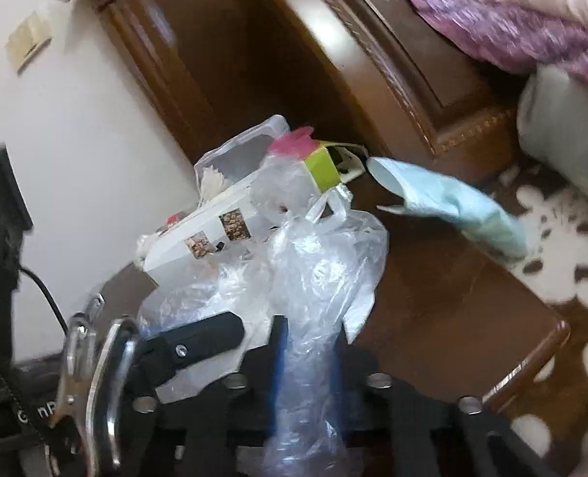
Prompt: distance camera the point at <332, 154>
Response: It's roughly 24.5 cm from the lens.

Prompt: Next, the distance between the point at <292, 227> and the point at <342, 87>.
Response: About 14.1 cm, straight-line.

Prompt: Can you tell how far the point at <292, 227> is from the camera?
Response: 15.4 cm, roughly.

